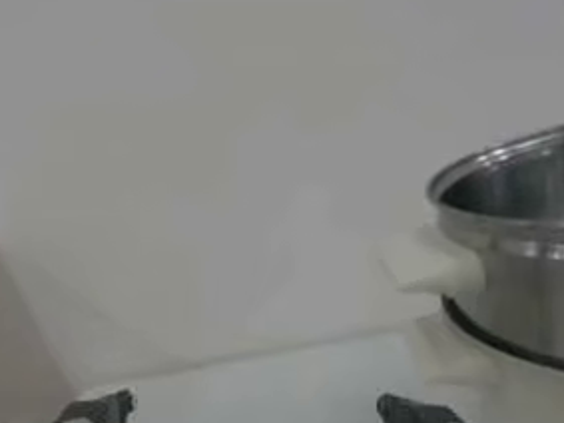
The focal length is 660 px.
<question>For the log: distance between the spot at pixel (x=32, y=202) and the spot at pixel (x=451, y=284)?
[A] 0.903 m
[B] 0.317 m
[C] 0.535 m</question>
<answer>[C]</answer>
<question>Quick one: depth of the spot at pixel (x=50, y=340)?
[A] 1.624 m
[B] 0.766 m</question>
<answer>[B]</answer>
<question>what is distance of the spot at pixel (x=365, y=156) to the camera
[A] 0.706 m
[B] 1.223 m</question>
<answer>[A]</answer>
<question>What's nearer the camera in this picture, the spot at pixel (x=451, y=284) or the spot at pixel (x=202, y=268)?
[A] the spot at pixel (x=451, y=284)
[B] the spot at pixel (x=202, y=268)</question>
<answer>[A]</answer>
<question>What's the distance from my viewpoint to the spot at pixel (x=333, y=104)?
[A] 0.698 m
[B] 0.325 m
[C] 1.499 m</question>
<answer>[A]</answer>
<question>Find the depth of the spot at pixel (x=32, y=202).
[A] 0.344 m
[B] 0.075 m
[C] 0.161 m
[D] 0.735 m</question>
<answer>[D]</answer>
